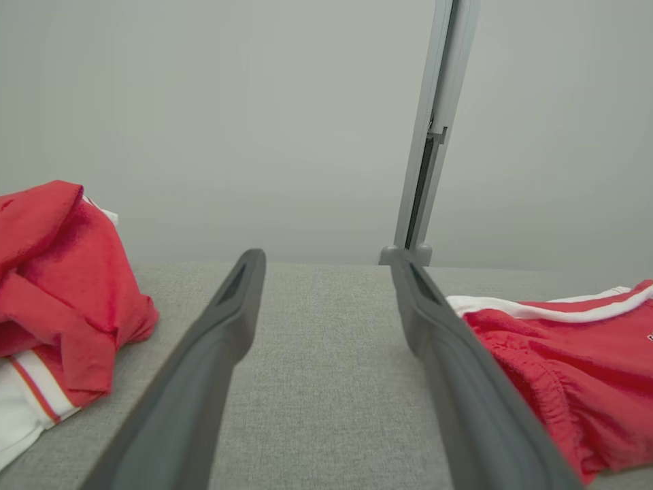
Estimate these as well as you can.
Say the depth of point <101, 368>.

Point <101, 368> sits about 20.7 cm away.

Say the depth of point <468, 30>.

Point <468, 30> sits about 59.0 cm away.

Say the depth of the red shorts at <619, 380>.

The red shorts at <619, 380> sits about 22.0 cm away.

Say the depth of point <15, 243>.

Point <15, 243> sits about 22.3 cm away.

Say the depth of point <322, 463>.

Point <322, 463> sits about 18.3 cm away.

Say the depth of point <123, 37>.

Point <123, 37> sits about 55.2 cm away.

